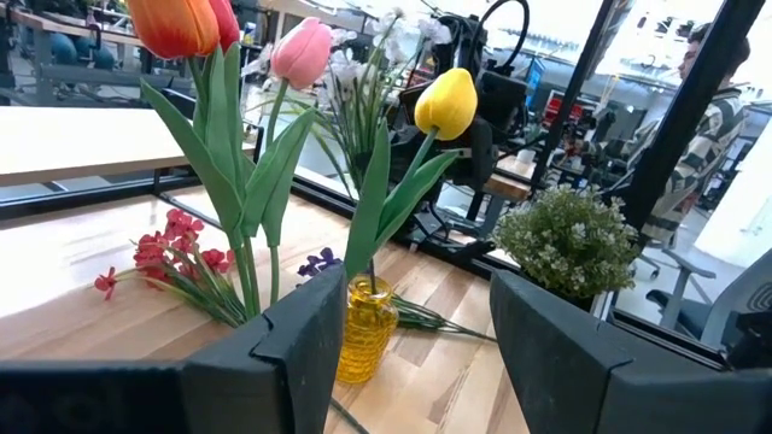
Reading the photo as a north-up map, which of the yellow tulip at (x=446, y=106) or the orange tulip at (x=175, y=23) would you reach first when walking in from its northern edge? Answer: The orange tulip
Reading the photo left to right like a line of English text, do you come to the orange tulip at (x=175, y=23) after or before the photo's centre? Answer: Before
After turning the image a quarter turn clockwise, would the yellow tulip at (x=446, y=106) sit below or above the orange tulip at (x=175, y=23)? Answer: Below
